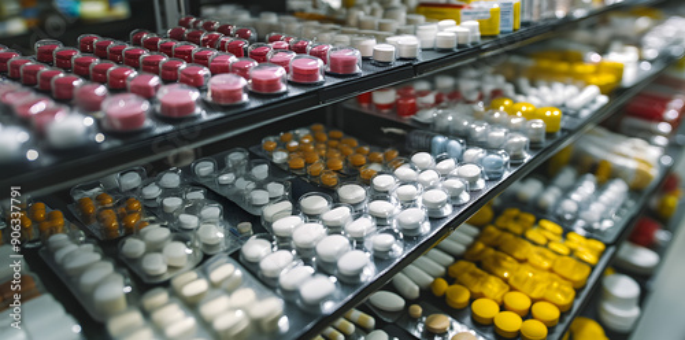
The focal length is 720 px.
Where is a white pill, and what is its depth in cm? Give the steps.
Position in the image: (110, 296)
Edges: (106, 314), (115, 274)
Apparent span = √((115 - 106)² + (314 - 274)²) = 41 px
Real span ≈ 1.1 cm
Distance = focal length · real span / apparent span = 720 · 1.1 / 41 = 19.3 cm
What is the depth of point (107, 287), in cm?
19.7
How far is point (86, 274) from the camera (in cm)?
20.2
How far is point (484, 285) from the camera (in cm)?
28.3
